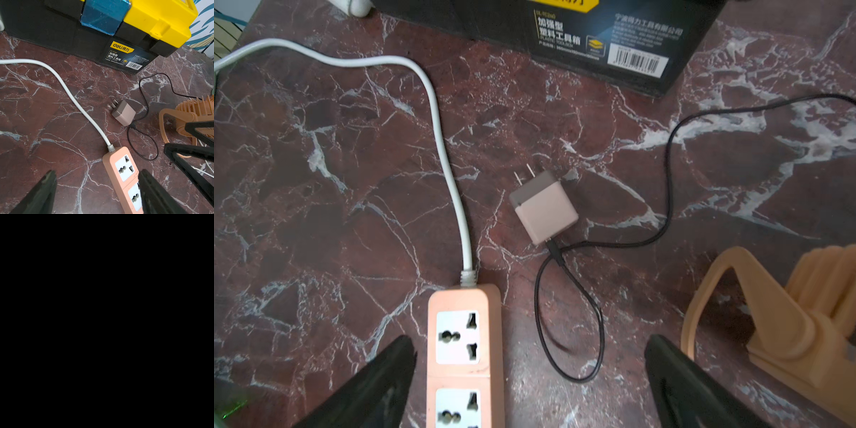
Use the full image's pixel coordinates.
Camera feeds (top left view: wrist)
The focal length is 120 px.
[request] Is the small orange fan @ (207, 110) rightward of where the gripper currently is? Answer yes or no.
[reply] Yes.
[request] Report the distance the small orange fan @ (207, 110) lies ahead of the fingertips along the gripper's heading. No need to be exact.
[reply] 16 cm.
